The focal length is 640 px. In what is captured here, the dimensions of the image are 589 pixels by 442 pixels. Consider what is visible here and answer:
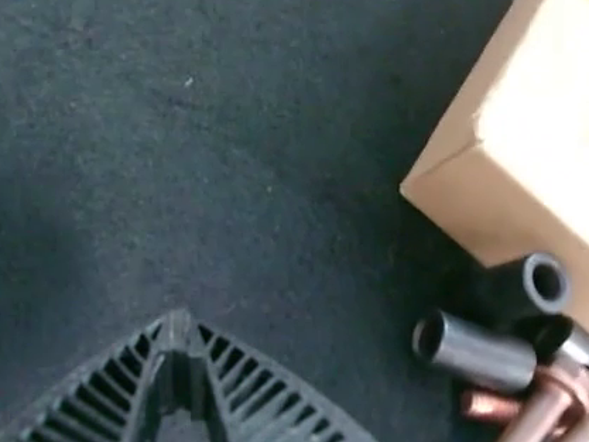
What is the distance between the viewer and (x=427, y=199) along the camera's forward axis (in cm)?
20.0

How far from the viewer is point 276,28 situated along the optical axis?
21.4 centimetres

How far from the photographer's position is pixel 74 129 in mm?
176

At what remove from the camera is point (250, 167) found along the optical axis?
18.9 cm

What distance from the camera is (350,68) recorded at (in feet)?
0.71

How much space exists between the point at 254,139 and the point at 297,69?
32mm

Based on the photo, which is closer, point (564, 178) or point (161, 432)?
point (161, 432)

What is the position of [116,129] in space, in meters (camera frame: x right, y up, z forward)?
(-0.051, 0.026, 0.180)

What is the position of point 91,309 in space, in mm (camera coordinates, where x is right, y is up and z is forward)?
(-51, -22, 156)

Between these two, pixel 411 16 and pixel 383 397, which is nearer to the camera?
pixel 383 397

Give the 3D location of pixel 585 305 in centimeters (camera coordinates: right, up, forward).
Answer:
(8.7, -2.6, 19.7)

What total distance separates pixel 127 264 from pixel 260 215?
41 mm

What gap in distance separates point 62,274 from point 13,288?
0.039ft

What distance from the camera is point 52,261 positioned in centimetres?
15.9

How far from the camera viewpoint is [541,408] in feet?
0.60

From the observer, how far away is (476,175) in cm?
18.1

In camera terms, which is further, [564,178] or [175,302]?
[564,178]

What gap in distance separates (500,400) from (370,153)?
0.275 ft

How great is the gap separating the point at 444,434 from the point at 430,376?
16 mm

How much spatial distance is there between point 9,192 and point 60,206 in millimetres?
13

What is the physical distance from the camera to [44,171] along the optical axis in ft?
0.55
